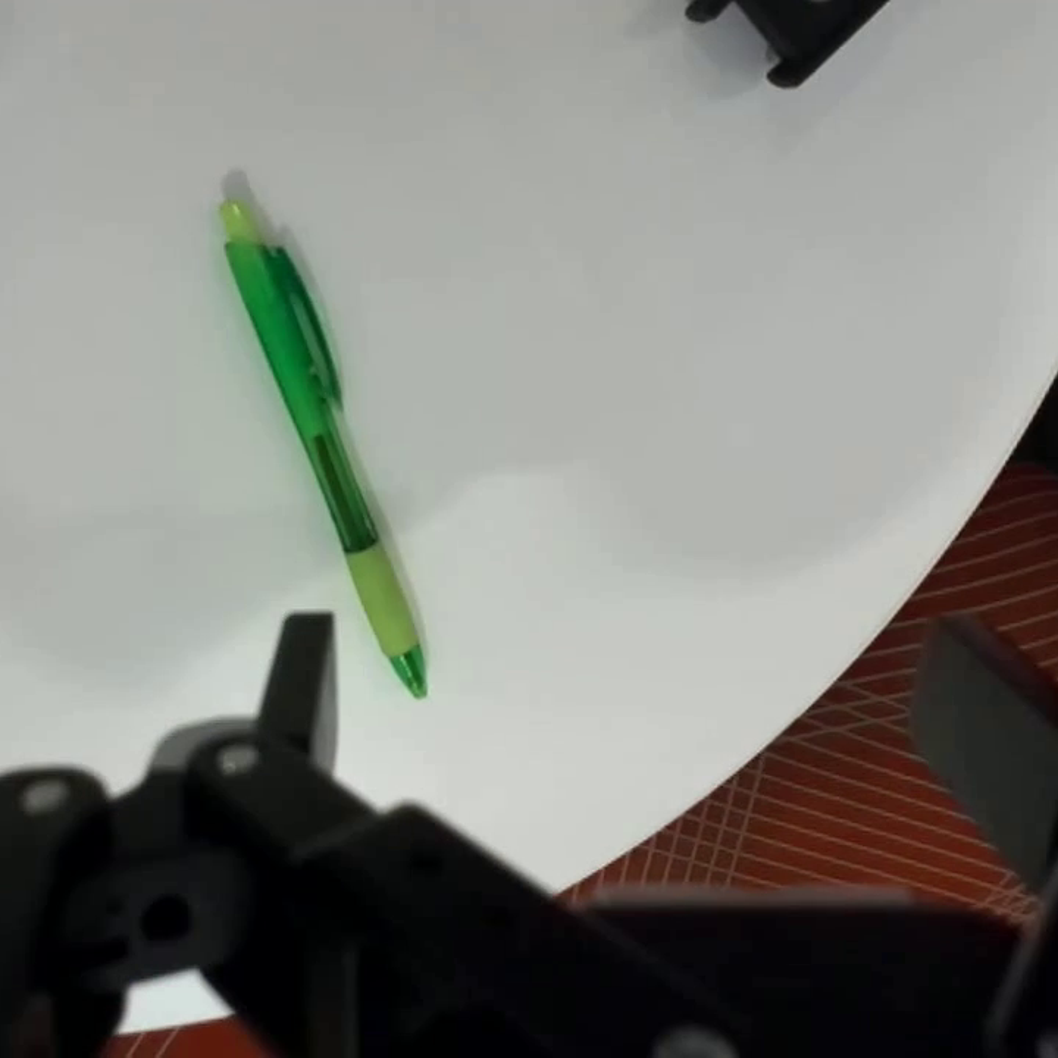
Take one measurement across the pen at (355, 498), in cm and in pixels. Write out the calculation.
Real span ~ 13.9 cm
Endpoints: (228, 176), (427, 681)
Span in pixels = sqrt((427 - 228)**2 + (681 - 176)**2) = 543 px
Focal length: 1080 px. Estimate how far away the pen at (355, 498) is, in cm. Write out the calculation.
Distance = focal length * real span / span in pixels = 1080 * 13.9 / 543 = 27.6 cm
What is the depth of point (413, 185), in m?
0.247
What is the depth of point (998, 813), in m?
0.137
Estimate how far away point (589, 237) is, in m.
0.253
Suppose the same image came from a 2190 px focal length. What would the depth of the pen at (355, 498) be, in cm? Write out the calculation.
Distance = focal length * real span / span in pixels = 2190 * 13.9 / 543 = 56.1 cm
